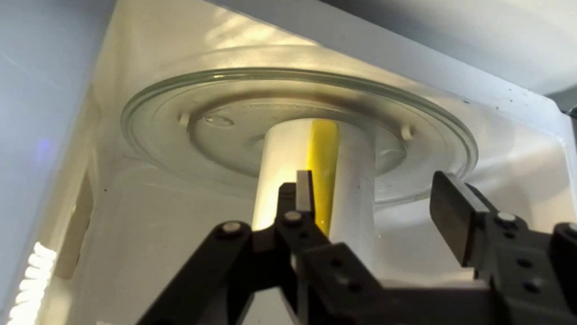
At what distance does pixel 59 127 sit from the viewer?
0.136 m

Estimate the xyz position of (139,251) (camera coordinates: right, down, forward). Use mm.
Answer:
(-149, 88, 395)

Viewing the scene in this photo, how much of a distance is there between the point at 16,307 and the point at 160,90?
0.133 meters

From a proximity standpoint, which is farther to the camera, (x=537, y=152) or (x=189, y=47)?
(x=537, y=152)

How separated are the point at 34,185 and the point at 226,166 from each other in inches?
9.21

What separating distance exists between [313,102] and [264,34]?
0.062 meters

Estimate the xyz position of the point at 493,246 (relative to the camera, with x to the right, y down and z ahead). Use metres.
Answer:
(0.055, 0.022, 0.103)

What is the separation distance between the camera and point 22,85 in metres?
0.134

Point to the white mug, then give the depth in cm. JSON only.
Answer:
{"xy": [346, 182], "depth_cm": 24.8}

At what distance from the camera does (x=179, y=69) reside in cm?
22.1

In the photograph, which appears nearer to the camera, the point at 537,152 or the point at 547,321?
the point at 547,321

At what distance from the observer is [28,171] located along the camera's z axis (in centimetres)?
12.9

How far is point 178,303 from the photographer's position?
0.089 metres

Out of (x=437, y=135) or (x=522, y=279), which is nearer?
(x=522, y=279)

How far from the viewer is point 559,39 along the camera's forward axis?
0.229 metres

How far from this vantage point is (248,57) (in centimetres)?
20.5

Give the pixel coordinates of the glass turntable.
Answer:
[161, 124]

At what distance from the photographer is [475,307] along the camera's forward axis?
0.284 ft

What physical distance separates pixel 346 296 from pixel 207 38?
0.510 ft
